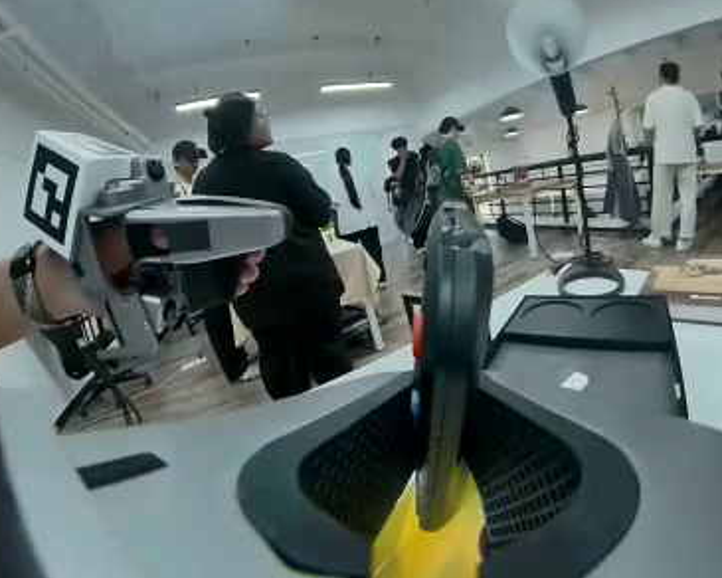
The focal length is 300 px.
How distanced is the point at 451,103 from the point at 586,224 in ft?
17.58

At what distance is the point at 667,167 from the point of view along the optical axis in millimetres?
1554

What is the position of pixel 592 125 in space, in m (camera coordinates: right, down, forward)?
(3.296, -2.315, 3.048)

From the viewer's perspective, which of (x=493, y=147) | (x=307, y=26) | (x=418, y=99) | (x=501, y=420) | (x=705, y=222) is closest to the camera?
(x=501, y=420)

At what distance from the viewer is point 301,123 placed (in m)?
5.33

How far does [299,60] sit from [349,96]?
126.9cm

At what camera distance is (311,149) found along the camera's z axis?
552.9 cm

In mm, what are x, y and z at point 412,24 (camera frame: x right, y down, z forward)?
(601, -4218, 3641)

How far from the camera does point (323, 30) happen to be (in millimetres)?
3678

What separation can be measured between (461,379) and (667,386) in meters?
0.27

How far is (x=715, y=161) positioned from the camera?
1.40 meters

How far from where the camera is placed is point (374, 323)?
83.00 inches

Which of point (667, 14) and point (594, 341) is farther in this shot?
point (667, 14)

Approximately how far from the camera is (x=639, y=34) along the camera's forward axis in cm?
141.2

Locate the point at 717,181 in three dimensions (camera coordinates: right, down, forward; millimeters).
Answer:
(5426, -1424, 2352)

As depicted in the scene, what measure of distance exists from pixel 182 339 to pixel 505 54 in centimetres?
574.3

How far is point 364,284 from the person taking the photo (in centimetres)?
196.3

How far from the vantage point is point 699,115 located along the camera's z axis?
115.8 centimetres

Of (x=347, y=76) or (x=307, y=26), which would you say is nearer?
(x=307, y=26)

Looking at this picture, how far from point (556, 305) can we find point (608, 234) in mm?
3560

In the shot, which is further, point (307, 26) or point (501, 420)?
point (307, 26)

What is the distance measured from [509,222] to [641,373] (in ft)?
12.99

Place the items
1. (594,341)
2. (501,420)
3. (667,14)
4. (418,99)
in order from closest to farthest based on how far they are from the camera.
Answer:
(501,420) → (594,341) → (667,14) → (418,99)
